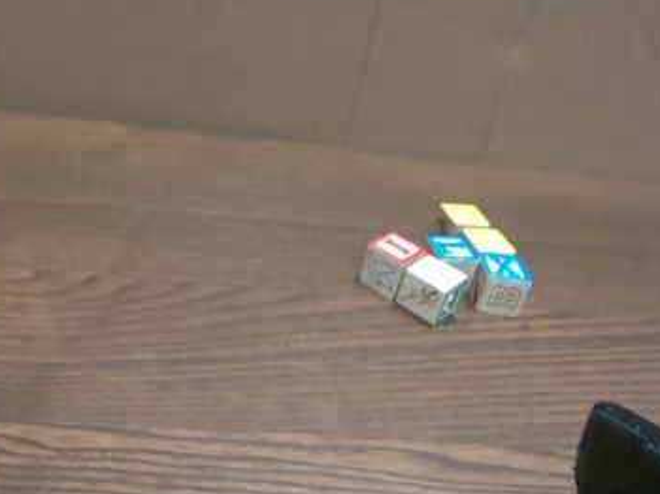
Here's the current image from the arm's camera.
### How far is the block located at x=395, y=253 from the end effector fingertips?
I'd put it at 32.5 centimetres.

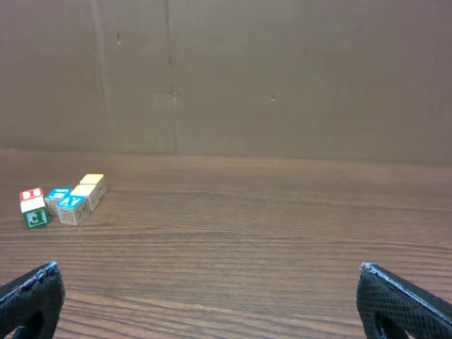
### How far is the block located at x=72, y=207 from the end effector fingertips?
I'd put it at 37.6 centimetres.

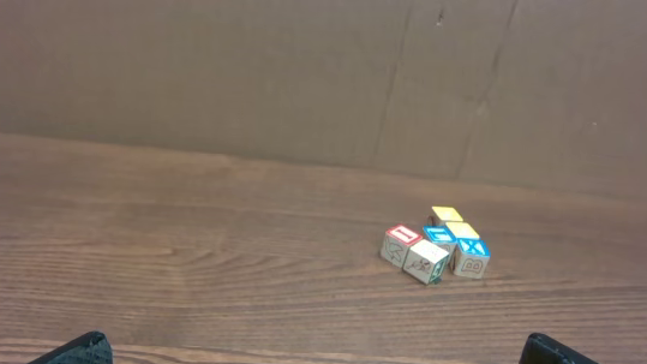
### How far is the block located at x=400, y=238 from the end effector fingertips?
I'd put it at 32.4 centimetres.

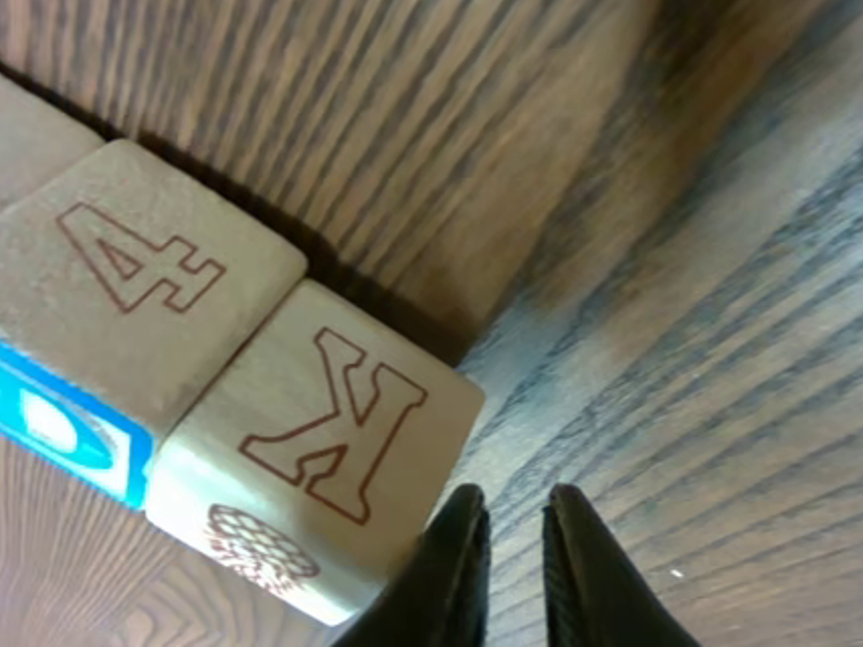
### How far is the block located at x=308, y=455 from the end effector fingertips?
I'd put it at 3.2 centimetres.

